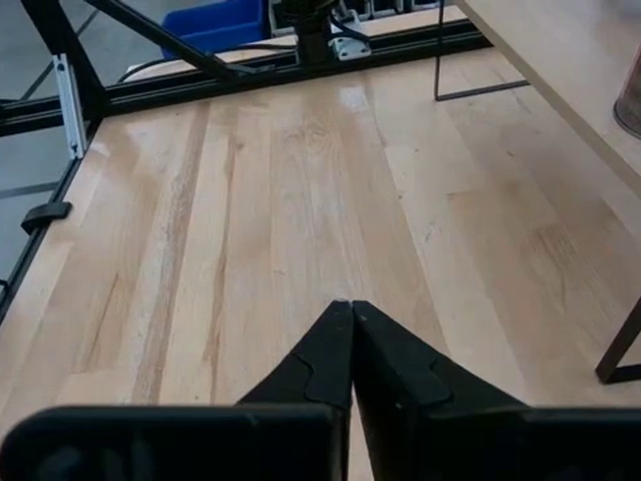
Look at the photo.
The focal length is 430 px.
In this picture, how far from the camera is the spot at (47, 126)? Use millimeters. 701 millimeters
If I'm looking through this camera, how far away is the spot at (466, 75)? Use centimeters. 62.5 centimeters
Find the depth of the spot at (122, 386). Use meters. 0.357 meters
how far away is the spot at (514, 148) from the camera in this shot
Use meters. 0.498 meters
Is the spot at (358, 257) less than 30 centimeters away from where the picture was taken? no
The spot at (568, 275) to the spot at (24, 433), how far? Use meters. 0.413 meters
